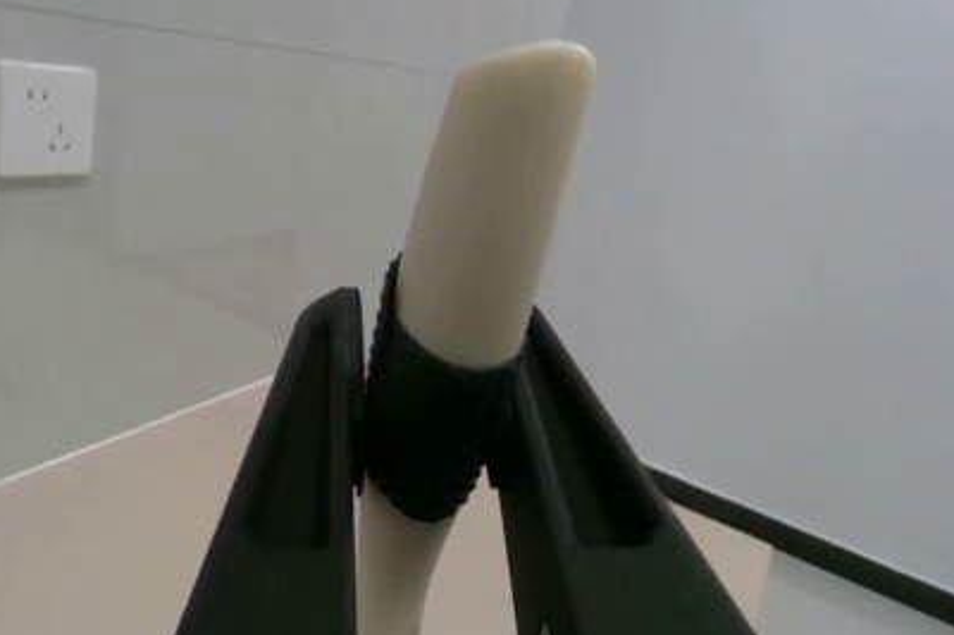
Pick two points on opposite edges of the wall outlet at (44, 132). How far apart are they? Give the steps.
Actual span ≈ 8.4 cm
Edge pixels: (43, 174), (48, 65)
Apparent span = √((48 - 43)² + (174 - 65)²) = 109 px
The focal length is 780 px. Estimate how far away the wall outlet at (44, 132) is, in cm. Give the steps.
Distance = focal length · actual span / apparent span = 780 · 8.4 / 109 = 60.1 cm
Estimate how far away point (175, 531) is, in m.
0.709
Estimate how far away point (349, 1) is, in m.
0.894
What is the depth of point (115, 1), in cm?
62.7
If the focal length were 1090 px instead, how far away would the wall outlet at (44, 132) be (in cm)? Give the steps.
Distance = focal length · actual span / apparent span = 1090 · 8.4 / 109 = 84.0 cm
